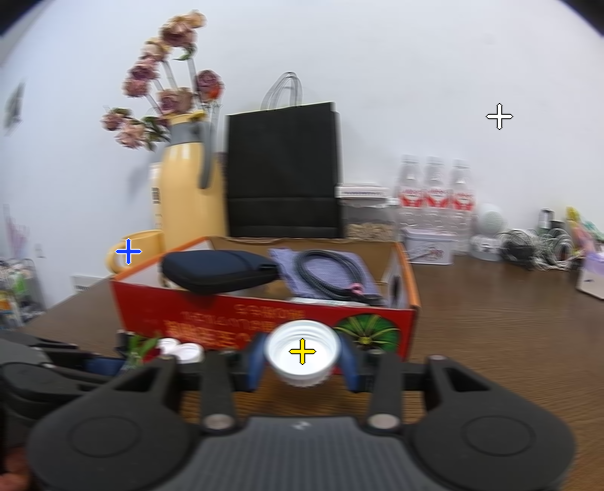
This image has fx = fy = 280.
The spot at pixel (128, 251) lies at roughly 20 in from the camera.
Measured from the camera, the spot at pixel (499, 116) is 19 in away.
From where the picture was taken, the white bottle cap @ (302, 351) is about 5 in away.
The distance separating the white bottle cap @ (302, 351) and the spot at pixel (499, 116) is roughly 30 in.
